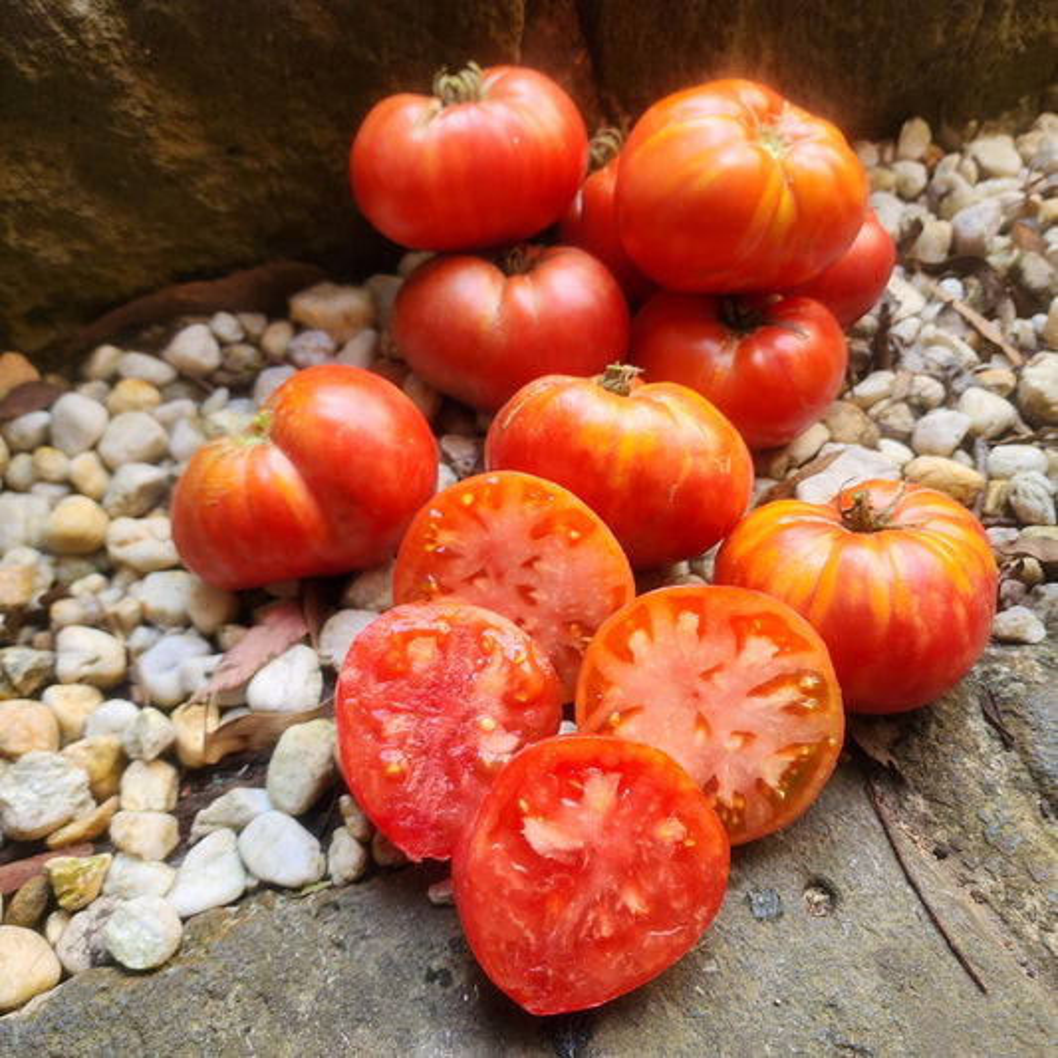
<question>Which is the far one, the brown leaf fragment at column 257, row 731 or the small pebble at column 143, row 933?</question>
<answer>the brown leaf fragment</answer>
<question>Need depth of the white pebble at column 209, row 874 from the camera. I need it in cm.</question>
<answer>approximately 44.8 centimetres</answer>
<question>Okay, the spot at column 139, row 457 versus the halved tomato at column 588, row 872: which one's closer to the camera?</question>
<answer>the halved tomato at column 588, row 872</answer>
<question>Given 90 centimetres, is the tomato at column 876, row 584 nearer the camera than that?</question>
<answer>yes</answer>
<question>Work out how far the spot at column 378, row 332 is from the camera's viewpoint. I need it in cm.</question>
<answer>approximately 63.5 centimetres</answer>
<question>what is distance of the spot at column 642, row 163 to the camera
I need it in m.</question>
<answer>approximately 0.533 metres</answer>
